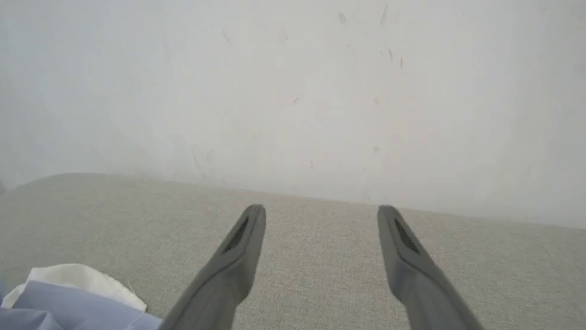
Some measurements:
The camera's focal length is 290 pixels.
the surface at column 166, row 153 depth beyond the surface at column 23, row 269 - 37.7 centimeters
the surface at column 554, row 158 depth beyond the surface at column 318, row 272 - 14.9 centimeters
the surface at column 86, row 51 depth beyond the surface at column 286, row 15 - 15.0 centimeters
depth to the surface at column 463, row 201 - 54.4 centimeters
